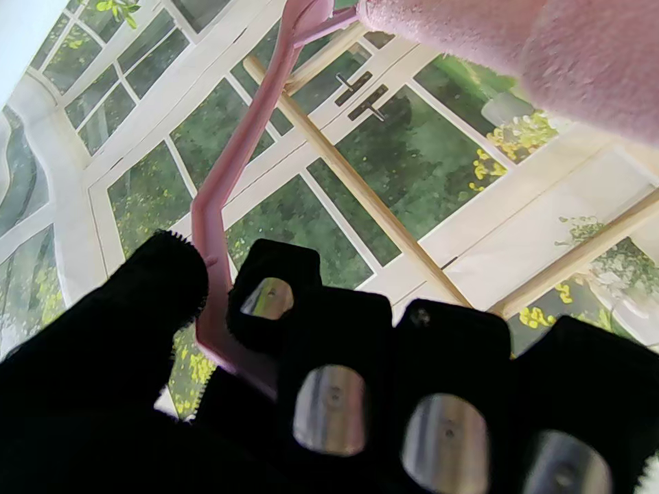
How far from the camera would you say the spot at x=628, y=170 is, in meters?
About 0.461m
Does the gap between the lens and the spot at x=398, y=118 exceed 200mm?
Yep
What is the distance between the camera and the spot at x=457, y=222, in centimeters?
About 49.1cm
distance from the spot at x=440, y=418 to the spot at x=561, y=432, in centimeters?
About 1.9cm
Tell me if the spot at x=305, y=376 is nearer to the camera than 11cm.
Yep
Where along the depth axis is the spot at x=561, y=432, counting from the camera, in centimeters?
About 6.2cm
